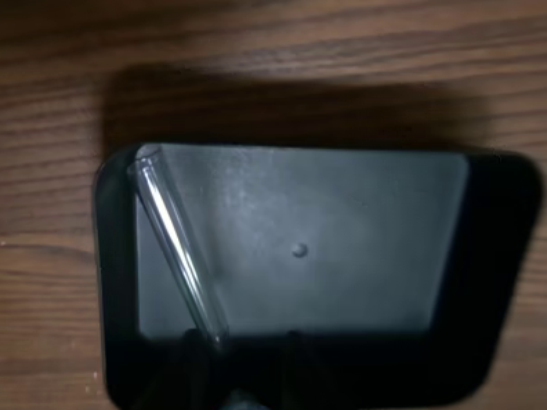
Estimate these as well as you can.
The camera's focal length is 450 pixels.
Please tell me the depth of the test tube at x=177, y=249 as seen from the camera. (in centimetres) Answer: around 20.9 cm
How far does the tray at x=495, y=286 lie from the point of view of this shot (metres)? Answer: around 0.218 m
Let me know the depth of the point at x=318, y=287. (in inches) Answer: around 9.3 in
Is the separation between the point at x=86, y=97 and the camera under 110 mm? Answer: no
